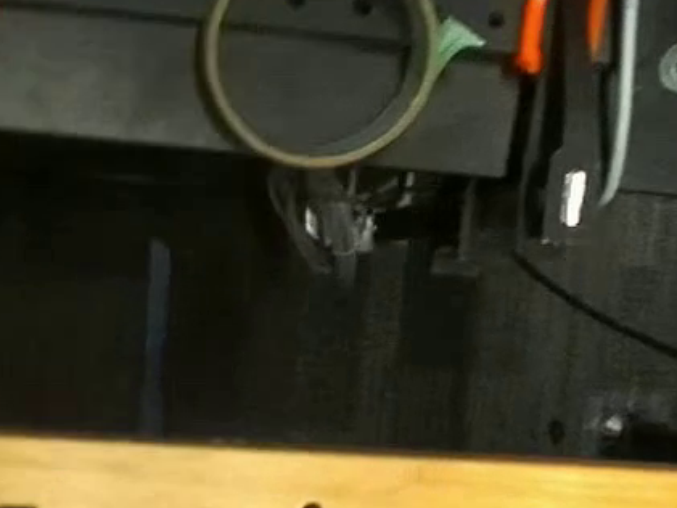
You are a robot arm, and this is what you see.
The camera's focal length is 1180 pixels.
how far away is the tape roll at column 211, row 58 from the camera in this shot
(Use absent if it's out of view.) Answer: 17.5 inches
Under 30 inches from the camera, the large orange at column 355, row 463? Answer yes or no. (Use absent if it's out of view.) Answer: absent
Kindly provide the distance between the spot at pixel column 87, row 458 and the spot at pixel column 161, row 229. Answer: 33.8 inches
How far does the spot at pixel column 256, row 282 lie from the point of view of this shot? Answer: 51.0 inches
